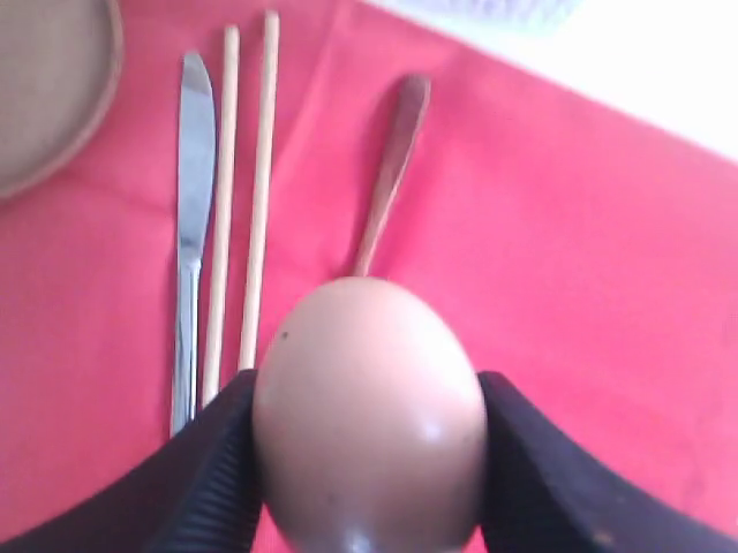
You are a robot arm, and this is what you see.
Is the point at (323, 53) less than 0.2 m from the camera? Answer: no
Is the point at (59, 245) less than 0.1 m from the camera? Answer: no
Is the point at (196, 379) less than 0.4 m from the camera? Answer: yes
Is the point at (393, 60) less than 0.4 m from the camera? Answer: yes
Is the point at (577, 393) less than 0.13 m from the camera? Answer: no
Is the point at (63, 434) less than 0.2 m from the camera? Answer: no
